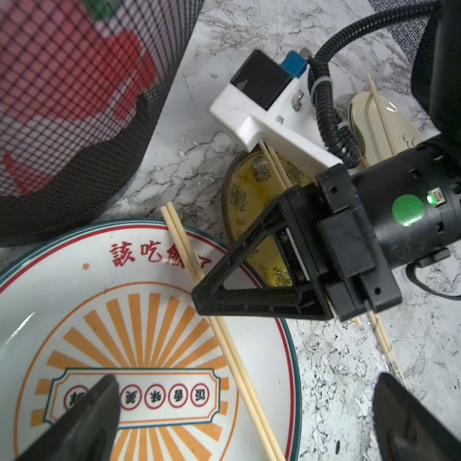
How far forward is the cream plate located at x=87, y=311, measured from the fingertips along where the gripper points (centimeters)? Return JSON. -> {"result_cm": 6.9}
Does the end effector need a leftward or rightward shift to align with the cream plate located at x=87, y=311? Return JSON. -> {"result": "left"}
